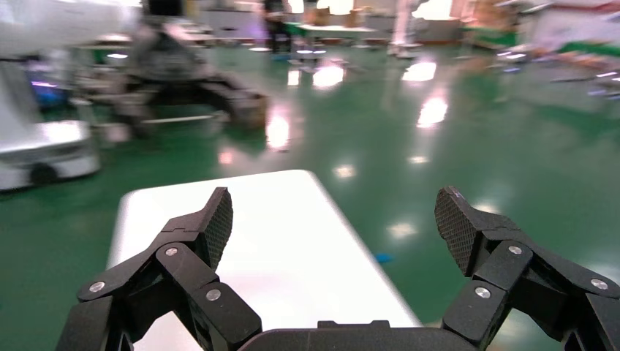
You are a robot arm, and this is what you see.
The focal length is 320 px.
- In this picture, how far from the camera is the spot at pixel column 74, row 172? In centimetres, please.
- Approximately 210.5 cm.
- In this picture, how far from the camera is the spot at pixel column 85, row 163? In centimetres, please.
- Approximately 212.6 cm.
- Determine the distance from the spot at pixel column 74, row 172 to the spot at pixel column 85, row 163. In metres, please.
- Approximately 0.087 m.
